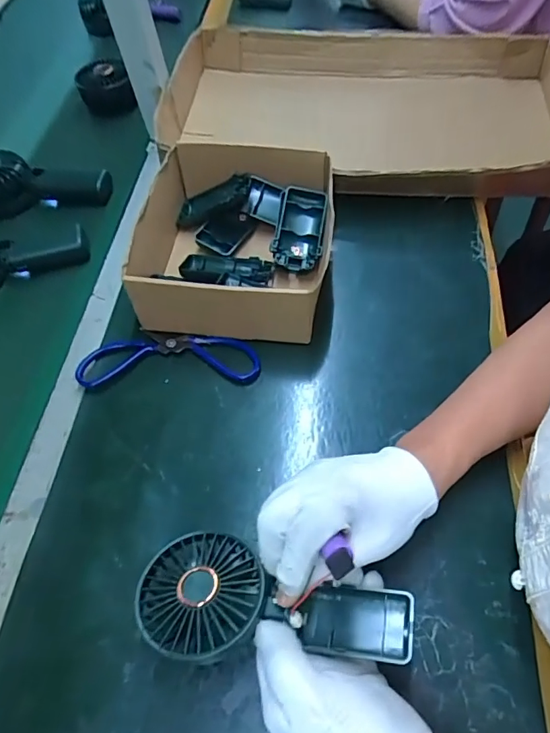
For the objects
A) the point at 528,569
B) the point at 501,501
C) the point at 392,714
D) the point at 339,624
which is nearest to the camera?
the point at 392,714

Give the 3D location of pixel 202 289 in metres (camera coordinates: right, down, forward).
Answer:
(-0.060, -0.063, 0.430)

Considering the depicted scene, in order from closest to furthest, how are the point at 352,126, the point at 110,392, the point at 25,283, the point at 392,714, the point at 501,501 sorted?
the point at 392,714, the point at 501,501, the point at 110,392, the point at 25,283, the point at 352,126

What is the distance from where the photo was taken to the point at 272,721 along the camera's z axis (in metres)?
0.253

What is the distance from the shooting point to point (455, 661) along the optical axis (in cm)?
30.5

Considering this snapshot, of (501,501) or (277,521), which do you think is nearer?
(277,521)

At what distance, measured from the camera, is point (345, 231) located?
1.856 ft

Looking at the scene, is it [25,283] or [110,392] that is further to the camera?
[25,283]

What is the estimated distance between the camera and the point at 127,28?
60.2 centimetres

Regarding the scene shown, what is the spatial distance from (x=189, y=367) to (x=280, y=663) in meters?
0.282

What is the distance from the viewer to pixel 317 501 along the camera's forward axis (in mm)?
295

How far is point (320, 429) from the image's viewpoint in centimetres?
42.2

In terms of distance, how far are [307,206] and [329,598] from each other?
404mm

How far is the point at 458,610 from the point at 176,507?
23.6 centimetres

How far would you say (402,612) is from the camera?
0.297 meters

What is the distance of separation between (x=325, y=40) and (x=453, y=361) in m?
0.548

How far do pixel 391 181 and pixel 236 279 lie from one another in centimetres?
22.1

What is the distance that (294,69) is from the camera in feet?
2.507

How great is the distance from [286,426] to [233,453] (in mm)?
53

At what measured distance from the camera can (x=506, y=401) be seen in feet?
1.176

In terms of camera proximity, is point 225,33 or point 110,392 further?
point 225,33

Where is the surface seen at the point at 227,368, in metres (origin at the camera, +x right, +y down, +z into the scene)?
(-0.044, 0.006, 0.465)

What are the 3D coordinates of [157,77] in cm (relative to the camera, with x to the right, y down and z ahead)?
(-13.9, -34.5, 63.9)
